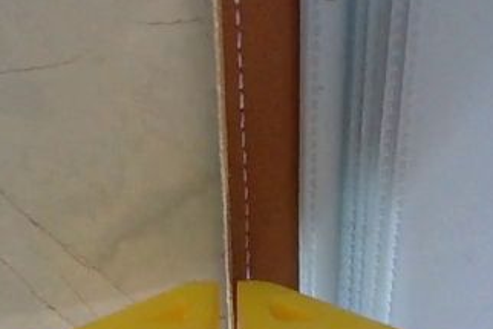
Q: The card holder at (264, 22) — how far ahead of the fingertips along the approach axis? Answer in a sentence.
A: The gripper's remaining advance to be level with the card holder at (264, 22) is 0.010 m.
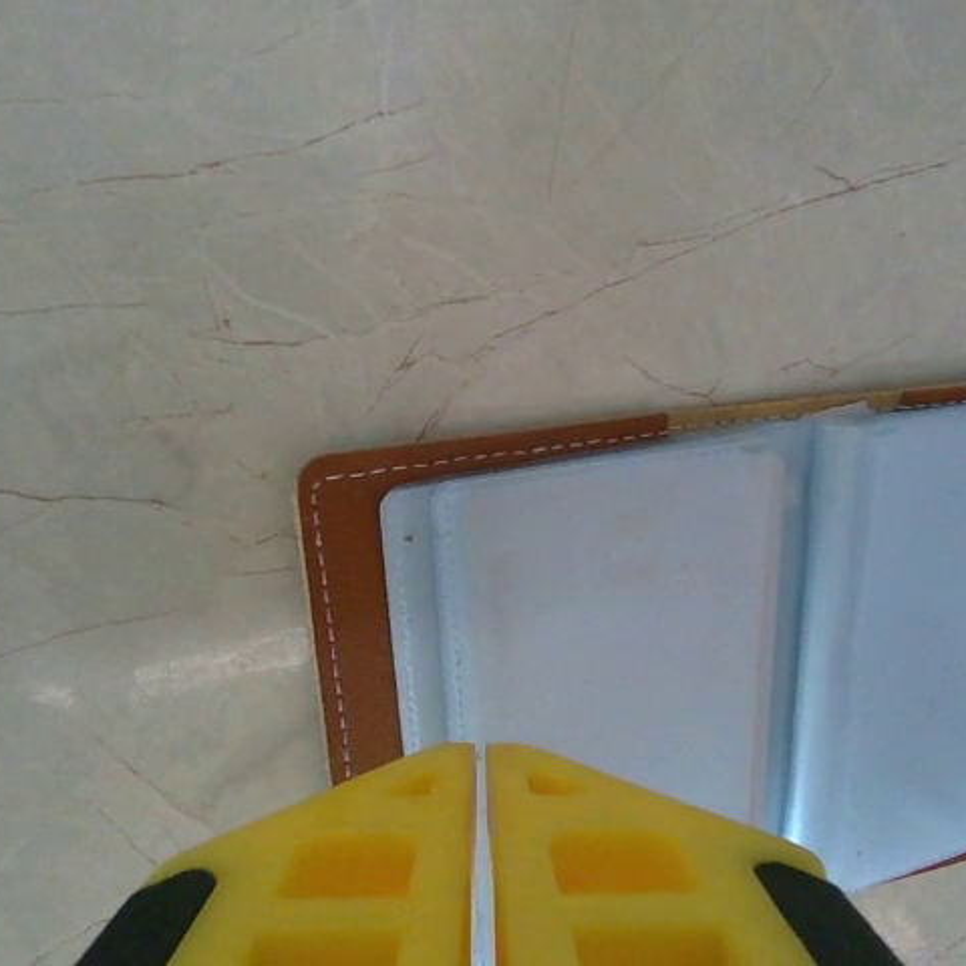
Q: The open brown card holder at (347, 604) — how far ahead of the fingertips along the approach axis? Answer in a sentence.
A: The gripper's remaining advance to be level with the open brown card holder at (347, 604) is 0.029 m.
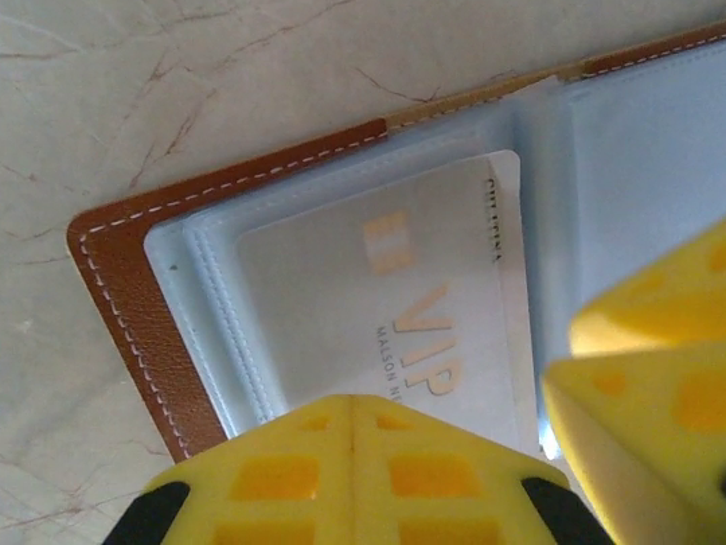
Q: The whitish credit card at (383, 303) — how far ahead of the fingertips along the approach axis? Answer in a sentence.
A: The gripper's remaining advance to be level with the whitish credit card at (383, 303) is 0.020 m.
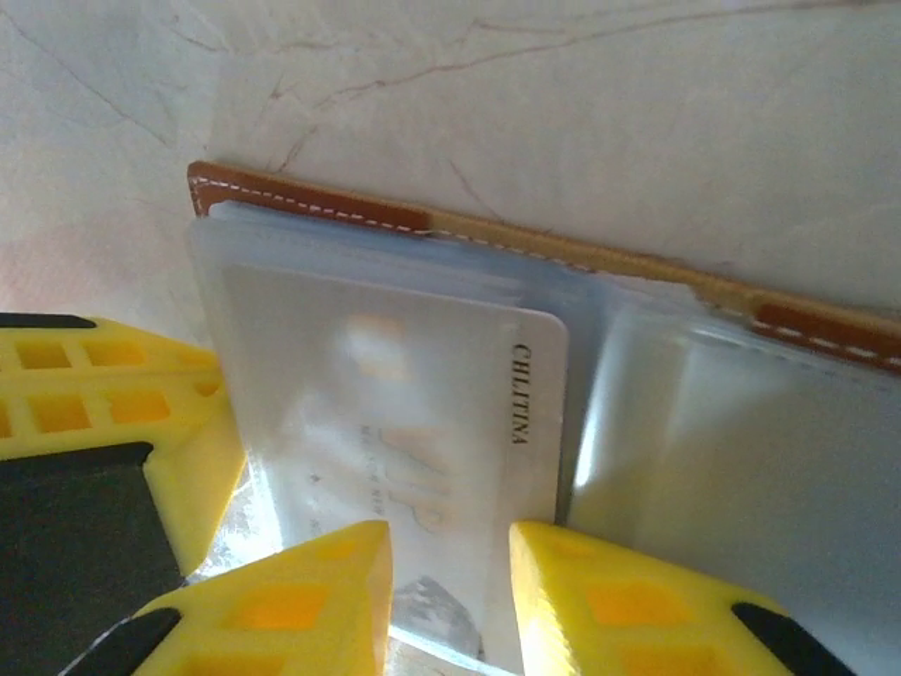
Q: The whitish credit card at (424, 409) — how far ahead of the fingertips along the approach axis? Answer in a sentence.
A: The gripper's remaining advance to be level with the whitish credit card at (424, 409) is 0.006 m.
